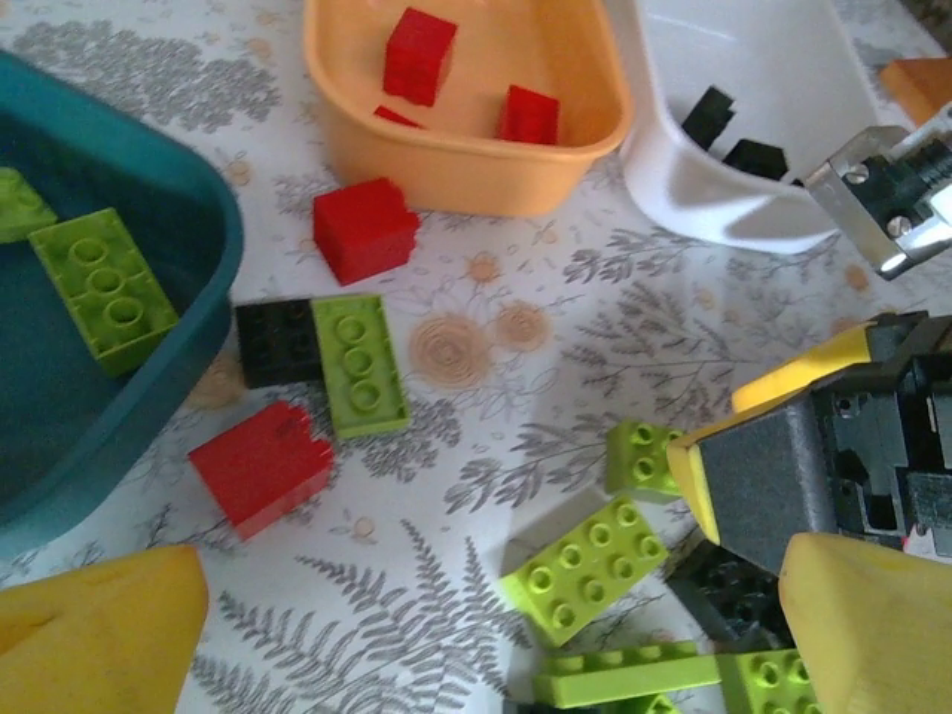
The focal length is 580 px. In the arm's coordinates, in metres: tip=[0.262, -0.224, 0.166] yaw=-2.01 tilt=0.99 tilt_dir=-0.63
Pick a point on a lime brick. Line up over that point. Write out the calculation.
Lime brick: pixel (589, 554)
Spot straight below the gripper: (384, 635)
Gap right in the image ≈ 0.078 m
Gap up in the image ≈ 0.029 m
Image right, in the arm's axes = (cos(yaw), sin(yaw)) = (cos(-2.01), sin(-2.01)) = (-0.425, -0.905)
Image up, in the arm's axes = (-sin(yaw), cos(yaw)) = (0.905, -0.425)
Move = gap right · image right + gap up · image up = 0.078 · (-0.425, -0.905) + 0.029 · (0.905, -0.425) = (-0.007, -0.083) m
Goal = tip + move = (0.262, -0.224) + (-0.007, -0.083) = (0.255, -0.307) m
Distance to move = √((-0.007)² + (-0.083)²) = 0.083 m
Lined up already (within 0.02 m)? 0.083 ≥ 0.02, so no
